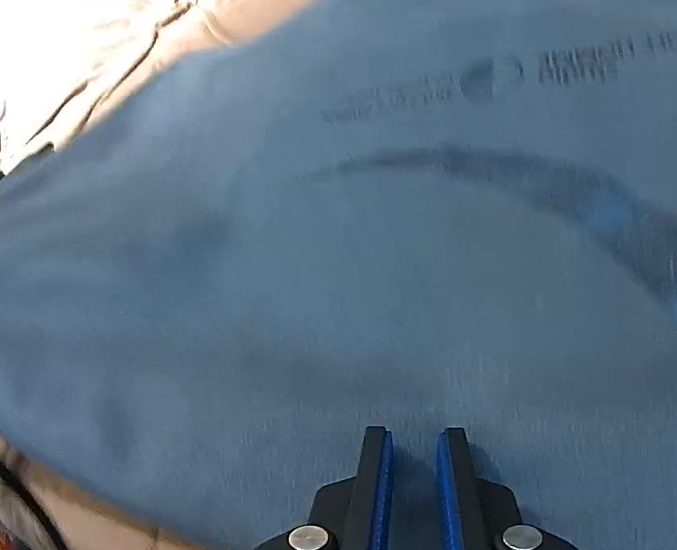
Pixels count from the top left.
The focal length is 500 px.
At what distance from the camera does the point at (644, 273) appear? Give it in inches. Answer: 4.9in
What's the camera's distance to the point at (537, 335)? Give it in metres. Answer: 0.128m
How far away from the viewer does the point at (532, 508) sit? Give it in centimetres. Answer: 10.6cm
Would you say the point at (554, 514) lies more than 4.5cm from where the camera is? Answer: Yes
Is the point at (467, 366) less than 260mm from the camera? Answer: Yes
